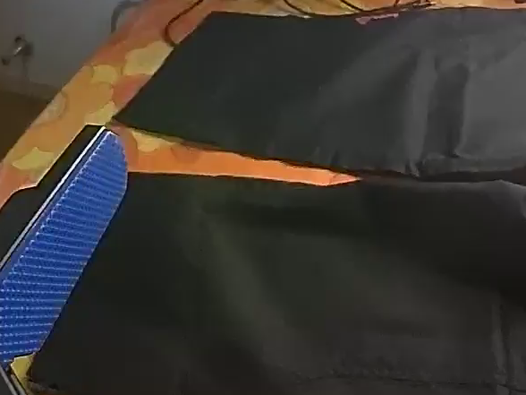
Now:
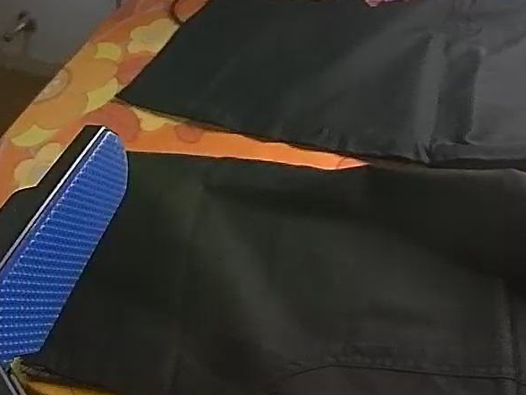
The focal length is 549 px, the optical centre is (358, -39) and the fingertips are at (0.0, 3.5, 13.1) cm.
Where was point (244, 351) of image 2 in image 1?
[247, 365]
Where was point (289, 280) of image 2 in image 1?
[290, 298]
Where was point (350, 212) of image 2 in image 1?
[346, 228]
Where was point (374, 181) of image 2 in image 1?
[370, 196]
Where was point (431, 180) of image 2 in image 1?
[424, 193]
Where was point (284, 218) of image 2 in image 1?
[282, 234]
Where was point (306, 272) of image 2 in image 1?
[306, 290]
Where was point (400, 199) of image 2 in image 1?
[395, 213]
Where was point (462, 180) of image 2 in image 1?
[453, 193]
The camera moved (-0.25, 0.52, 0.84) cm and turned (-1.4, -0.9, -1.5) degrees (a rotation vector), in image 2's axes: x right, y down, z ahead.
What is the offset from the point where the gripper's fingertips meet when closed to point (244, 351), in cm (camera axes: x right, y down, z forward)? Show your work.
In image 1: (247, 365)
Lens distortion: too large to triangulate
Depth by eye: about 22.4 cm
Right of the camera: about -5.8 cm
Down from the camera: about 19.9 cm
From the fingertips = (right, down, depth) - fingertips = (-5.8, 19.9, 22.4) - (0.0, 3.5, 13.1) = (-5.8, 16.4, 9.3) cm
Between the fingers? no
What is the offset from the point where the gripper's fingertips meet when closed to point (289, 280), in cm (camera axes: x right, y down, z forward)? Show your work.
In image 1: (290, 298)
Lens distortion: too large to triangulate
Depth by eye: about 26.6 cm
Right of the camera: about -3.8 cm
Down from the camera: about 17.7 cm
From the fingertips = (right, down, depth) - fingertips = (-3.8, 17.7, 26.6) - (0.0, 3.5, 13.1) = (-3.8, 14.2, 13.5) cm
Between the fingers? no
